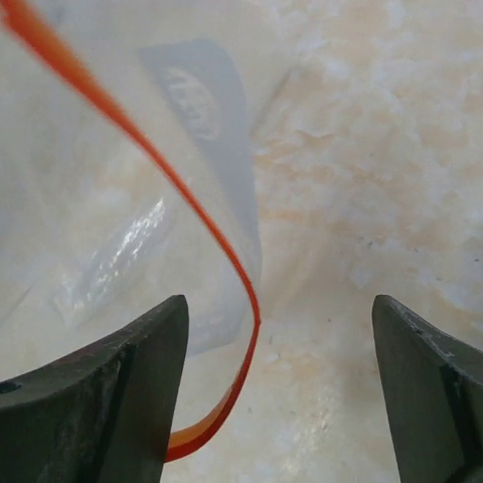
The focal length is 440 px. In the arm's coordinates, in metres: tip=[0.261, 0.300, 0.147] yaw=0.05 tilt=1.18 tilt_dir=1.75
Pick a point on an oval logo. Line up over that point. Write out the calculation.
Oval logo: pixel (202, 106)
Spot straight below the gripper: (347, 335)
Error right in the image ≈ -0.106 m
Error up in the image ≈ 0.178 m
Image right, in the arm's axes = (cos(yaw), sin(yaw)) = (cos(0.05), sin(0.05)) = (0.999, 0.050)
Image up, in the arm's axes = (-sin(yaw), cos(yaw)) = (-0.050, 0.999)
Move = error right × image right + error up × image up = -0.106 × (0.999, 0.050) + 0.178 × (-0.050, 0.999) = (-0.115, 0.173) m
Goal = tip + move = (0.261, 0.300) + (-0.115, 0.173) = (0.146, 0.473) m
Length of the move = √((-0.115)² + 0.173²) = 0.208 m
Lined up before the move (within 0.02 m)? 0.208 ≥ 0.02, so no
